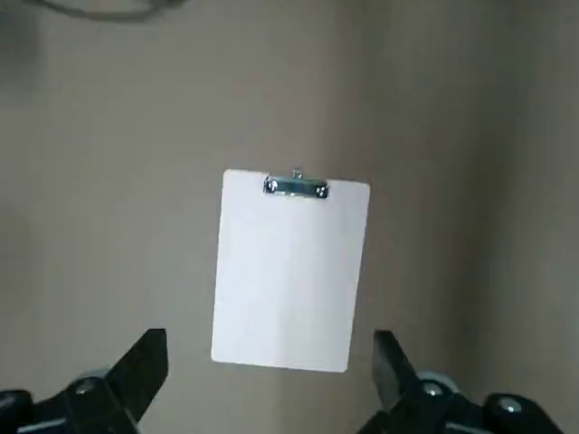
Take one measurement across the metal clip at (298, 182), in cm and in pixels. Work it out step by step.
Real span ≈ 9.3 cm
Edge pixels: (265, 179), (327, 185)
Span in pixels = sqrt((327 - 265)^2 + (185 - 179)^2) = 62 px
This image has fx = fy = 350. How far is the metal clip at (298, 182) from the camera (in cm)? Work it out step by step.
Distance = focal length * real span / span in pixels = 350 * 9.3 / 62 = 52.5 cm
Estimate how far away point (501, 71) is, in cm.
51.1
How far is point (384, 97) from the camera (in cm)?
51.4
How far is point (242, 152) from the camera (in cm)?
52.3
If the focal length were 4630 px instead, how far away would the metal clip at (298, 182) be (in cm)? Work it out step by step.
Distance = focal length * real span / span in pixels = 4630 * 9.3 / 62 = 694.5 cm
